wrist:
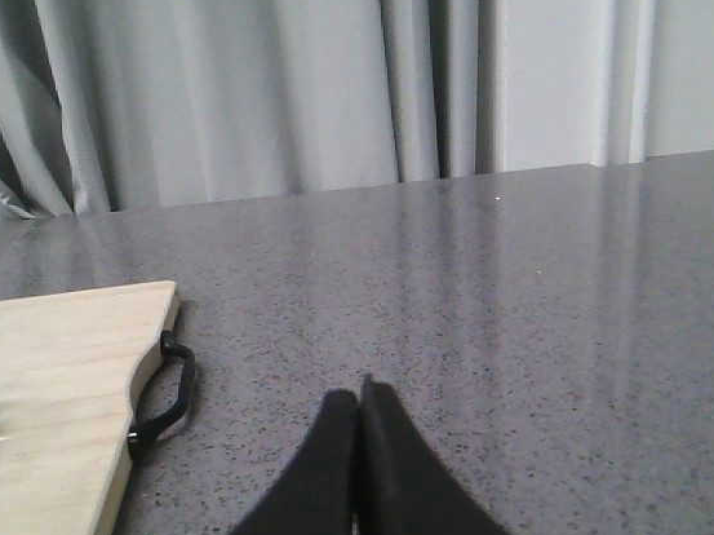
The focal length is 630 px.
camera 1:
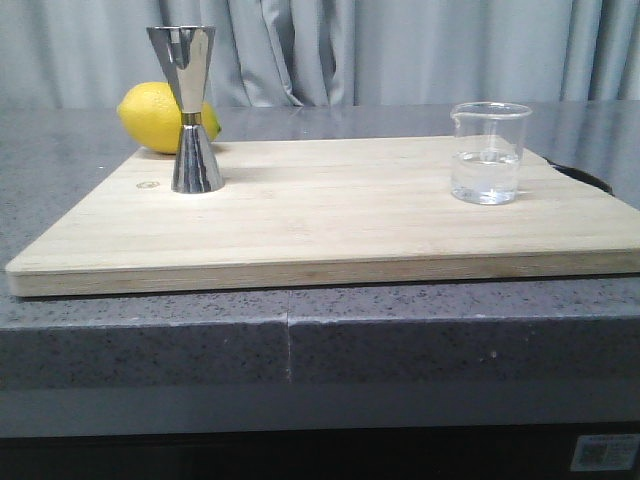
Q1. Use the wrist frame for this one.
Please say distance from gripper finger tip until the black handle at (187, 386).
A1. 9.3 inches

